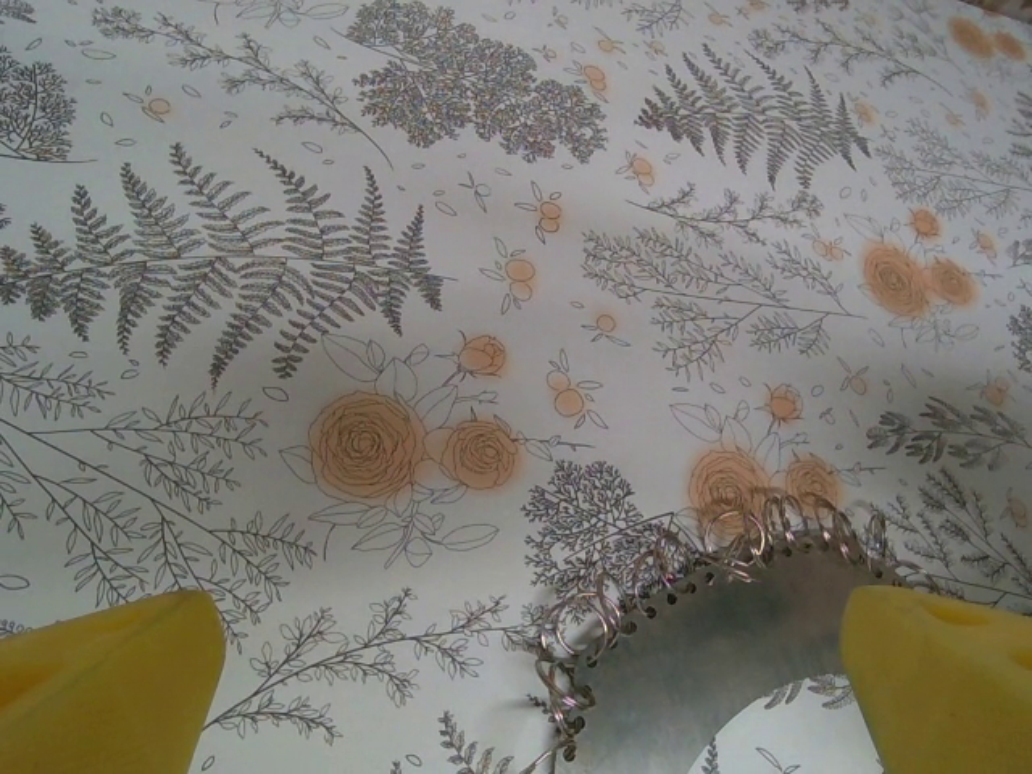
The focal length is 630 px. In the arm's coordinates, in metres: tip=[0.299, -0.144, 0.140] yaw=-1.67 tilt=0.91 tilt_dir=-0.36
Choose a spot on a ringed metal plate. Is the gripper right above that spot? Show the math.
Ringed metal plate: pixel (729, 644)
Spot straight below the gripper: (411, 645)
Gap right in the image ≈ 0.119 m
Gap up in the image ≈ 0.001 m
Image right, in the arm's axes = (cos(yaw), sin(yaw)) = (cos(-1.67), sin(-1.67)) = (-0.099, -0.995)
Image up, in the arm's axes = (-sin(yaw), cos(yaw)) = (0.995, -0.099)
Move = gap right × image right + gap up × image up = 0.119 × (-0.099, -0.995) + 0.001 × (0.995, -0.099) = (-0.011, -0.119) m
New position = tip + move = (0.299, -0.144) + (-0.011, -0.119) = (0.288, -0.263) m
Length of the move = √((-0.011)² + (-0.119)²) = 0.120 m
Lined up (within 0.02 m)? 0.120 ≥ 0.02, so no
